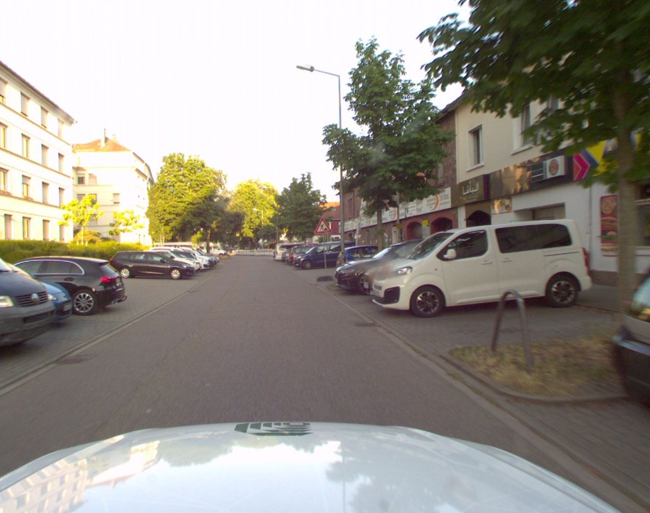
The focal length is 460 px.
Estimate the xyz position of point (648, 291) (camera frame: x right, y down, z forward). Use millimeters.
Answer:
(2782, 296, 4455)

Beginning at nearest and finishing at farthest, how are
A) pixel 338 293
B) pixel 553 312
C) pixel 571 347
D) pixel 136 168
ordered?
pixel 571 347 → pixel 553 312 → pixel 338 293 → pixel 136 168

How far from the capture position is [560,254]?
10643 mm

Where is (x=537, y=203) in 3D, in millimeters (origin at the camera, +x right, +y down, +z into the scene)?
(6985, -1770, 16584)

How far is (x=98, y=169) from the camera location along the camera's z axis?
212 feet

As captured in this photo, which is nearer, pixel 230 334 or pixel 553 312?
pixel 230 334

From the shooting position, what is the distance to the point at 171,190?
36458 millimetres

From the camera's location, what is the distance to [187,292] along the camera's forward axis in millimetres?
17601

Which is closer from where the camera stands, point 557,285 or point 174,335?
point 174,335

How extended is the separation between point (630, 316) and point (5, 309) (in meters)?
7.38

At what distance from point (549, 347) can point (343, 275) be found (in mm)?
9319

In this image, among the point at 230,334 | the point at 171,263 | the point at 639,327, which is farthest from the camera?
the point at 171,263

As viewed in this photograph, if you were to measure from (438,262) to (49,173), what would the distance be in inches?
1431

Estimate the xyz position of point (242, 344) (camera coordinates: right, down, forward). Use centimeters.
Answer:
(-133, 137, 724)

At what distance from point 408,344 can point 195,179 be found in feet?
104

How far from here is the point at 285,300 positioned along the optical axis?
13.7 m

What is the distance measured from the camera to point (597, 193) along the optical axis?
13.8 metres

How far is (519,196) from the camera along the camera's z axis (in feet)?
57.8

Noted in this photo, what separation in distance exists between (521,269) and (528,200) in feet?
24.3

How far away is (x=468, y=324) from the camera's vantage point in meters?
9.02

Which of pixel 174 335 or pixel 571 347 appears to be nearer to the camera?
pixel 571 347

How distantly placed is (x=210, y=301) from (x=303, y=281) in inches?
332

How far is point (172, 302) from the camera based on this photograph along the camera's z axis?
13.7 meters
